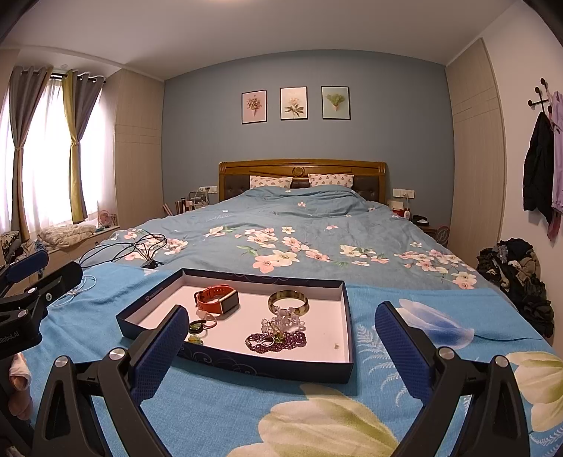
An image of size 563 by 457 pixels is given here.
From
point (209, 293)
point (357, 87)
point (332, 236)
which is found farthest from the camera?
point (357, 87)

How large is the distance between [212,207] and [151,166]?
1469mm

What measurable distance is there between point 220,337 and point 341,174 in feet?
6.781

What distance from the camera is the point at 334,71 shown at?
2048 mm

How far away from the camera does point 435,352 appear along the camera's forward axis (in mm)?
59

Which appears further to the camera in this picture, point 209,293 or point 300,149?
point 300,149

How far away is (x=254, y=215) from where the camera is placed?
1.242 meters

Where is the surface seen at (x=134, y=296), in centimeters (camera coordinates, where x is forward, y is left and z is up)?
(33.8, 26.6, -11.9)

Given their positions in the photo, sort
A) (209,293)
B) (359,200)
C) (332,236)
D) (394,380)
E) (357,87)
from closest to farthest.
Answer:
(394,380) < (209,293) < (332,236) < (359,200) < (357,87)

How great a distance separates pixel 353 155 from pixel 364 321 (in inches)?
87.89

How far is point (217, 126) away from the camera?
8.114 feet

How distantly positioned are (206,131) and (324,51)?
5.580 feet

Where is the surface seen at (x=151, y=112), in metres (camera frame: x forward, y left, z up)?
(2.366, 1.681, 1.554)

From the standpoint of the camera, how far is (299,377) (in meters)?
0.193

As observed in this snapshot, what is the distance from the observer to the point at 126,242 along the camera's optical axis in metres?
0.934

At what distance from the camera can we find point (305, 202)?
6.249 ft

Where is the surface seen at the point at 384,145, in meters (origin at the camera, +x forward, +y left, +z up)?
(2.133, -1.073, 0.882)

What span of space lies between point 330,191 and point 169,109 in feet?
7.863

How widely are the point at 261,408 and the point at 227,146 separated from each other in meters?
2.666

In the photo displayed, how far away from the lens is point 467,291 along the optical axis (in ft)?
1.098

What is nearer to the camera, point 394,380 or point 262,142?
point 394,380

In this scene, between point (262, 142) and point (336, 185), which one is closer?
point (336, 185)

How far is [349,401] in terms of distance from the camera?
6.44 inches
